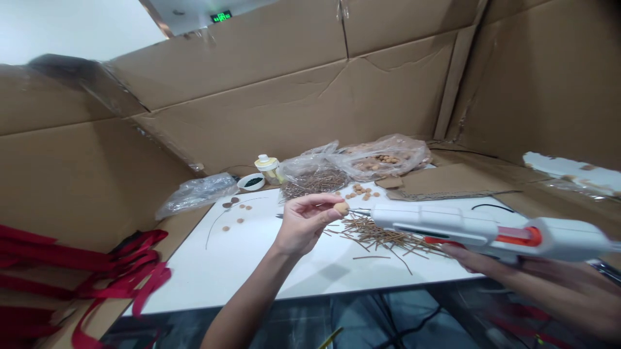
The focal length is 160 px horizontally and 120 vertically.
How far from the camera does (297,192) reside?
1.707 ft

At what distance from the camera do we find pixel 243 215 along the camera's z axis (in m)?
0.532

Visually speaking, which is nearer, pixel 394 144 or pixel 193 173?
pixel 394 144

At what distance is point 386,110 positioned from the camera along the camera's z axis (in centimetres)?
60.9

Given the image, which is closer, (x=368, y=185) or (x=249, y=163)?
(x=368, y=185)

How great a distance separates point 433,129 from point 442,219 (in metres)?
0.761

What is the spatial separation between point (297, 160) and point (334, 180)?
0.151 m

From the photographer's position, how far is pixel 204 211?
612 millimetres

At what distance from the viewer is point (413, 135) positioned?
69.6 cm

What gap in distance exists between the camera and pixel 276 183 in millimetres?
670

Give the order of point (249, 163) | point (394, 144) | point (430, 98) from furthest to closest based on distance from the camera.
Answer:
point (249, 163) > point (430, 98) > point (394, 144)

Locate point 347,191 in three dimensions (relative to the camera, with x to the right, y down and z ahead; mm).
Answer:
(106, 82, 522)

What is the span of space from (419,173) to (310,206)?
469 millimetres

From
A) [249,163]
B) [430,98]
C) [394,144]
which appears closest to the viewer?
[394,144]

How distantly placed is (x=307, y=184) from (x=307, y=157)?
0.391 feet

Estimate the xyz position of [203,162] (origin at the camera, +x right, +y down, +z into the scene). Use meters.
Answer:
(-0.532, -0.062, 0.742)

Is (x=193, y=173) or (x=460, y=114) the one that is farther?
(x=193, y=173)

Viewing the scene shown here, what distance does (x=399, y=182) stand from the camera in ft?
1.564

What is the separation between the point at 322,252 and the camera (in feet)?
1.147

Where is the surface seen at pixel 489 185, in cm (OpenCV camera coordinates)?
(44.9, 4.5, 40.5)

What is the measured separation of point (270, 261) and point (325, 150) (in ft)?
1.668

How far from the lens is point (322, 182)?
0.524 m

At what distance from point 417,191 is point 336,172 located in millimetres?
257
